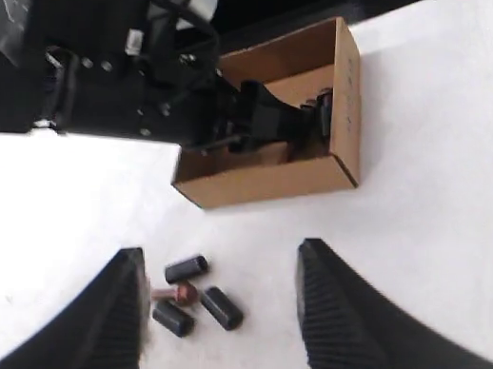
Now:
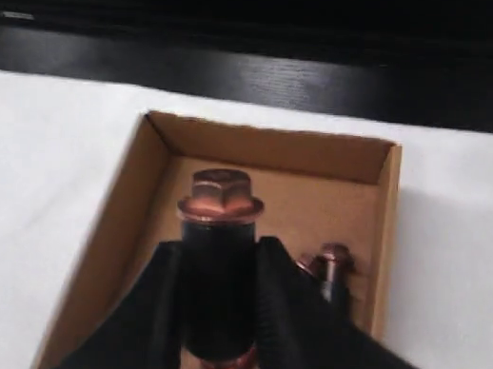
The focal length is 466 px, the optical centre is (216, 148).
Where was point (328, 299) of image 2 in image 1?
[327, 118]
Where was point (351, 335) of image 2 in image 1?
on the gripper
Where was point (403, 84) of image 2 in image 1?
[365, 4]
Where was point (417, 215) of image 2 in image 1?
[377, 61]
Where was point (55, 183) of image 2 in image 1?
hidden
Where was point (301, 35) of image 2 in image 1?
[301, 9]
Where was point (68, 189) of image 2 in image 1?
hidden
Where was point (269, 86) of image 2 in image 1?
hidden
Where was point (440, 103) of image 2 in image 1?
[389, 3]
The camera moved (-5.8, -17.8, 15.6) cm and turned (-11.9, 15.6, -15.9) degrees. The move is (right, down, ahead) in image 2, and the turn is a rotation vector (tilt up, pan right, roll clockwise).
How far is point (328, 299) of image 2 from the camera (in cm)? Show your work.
Match in image 1: (327, 118)
Lens distortion: small
Corrected for the turn = (327, 118) rotated by (11.9, -15.6, 15.9) degrees = (218, 36)
Shift in y = 36 − 299 = -263 px
Pixels from centre = 36 − 148 = -112 px
Depth = (focal length × move down − pixels from centre × move ahead) ÷ shift = (466 × (-17.8) − (-112) × 15.6) ÷ (-263) = (-8294.8 − (-1747.2)) ÷ (-263) = -6547.6 ÷ (-263) = 24.9 cm
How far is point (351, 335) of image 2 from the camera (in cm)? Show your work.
Match in image 1: it moves with the camera, so can't triangulate
Depth ≈ 8.1 cm
